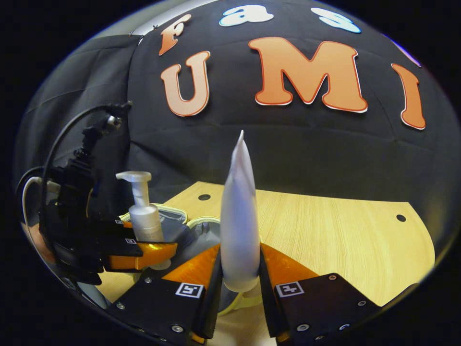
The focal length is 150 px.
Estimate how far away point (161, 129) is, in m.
0.680
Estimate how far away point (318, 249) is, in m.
0.335
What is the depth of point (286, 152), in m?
0.516
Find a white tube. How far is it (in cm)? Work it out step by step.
Location: (238, 203)
Edges: (221, 211), (256, 211)
Size in the image = 256 - 221 = 35 px
Actual size ≈ 2.4 cm
Depth = focal length × actual size / size in the image = 150 × 2.4 / 35 = 10.3 cm
